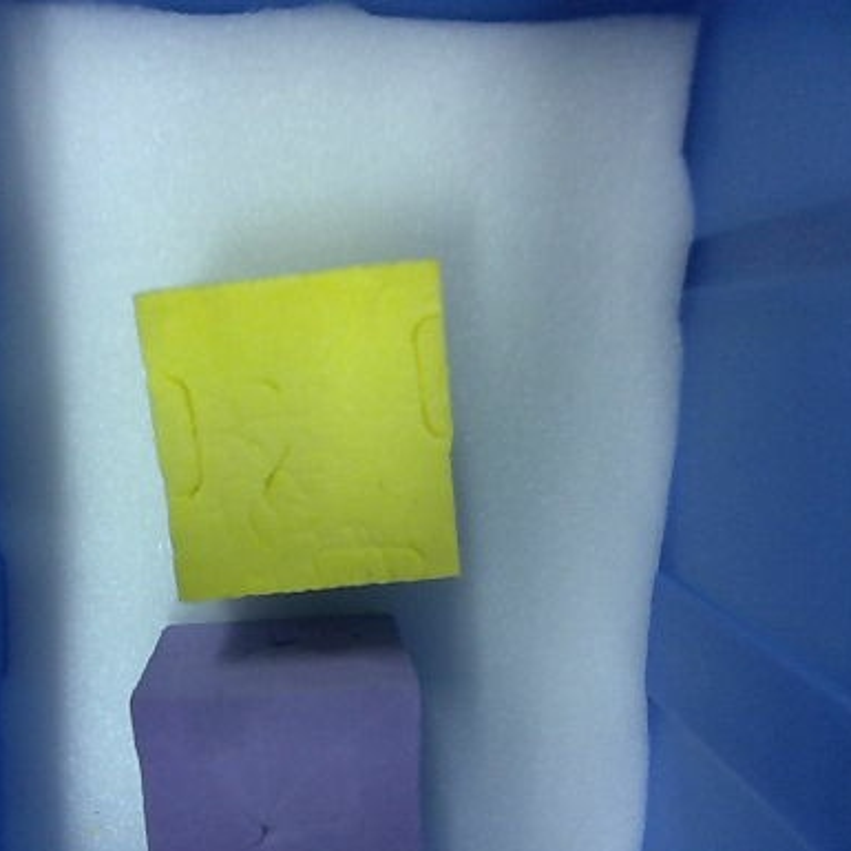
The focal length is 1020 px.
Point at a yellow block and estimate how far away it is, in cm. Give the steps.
Position in the image: (299, 427)
Endpoints: (286, 278), (317, 590)
Apparent size = √((317 − 286)² + (590 − 278)²) = 314 px
Actual size ≈ 6.2 cm
Distance from the camera = focal length × actual size / apparent size = 1020 × 6.2 / 314 = 20.1 cm
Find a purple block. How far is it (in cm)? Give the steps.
Position in the image: (277, 825)
Endpoints: (144, 794), (418, 787)
Apparent size = √((418 − 144)² + (794 − 787)²) = 274 px
Actual size ≈ 5.7 cm
Distance from the camera = focal length × actual size / apparent size = 1020 × 5.7 / 274 = 21.2 cm
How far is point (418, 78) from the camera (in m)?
0.247
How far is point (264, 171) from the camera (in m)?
0.251
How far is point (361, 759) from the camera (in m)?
0.211
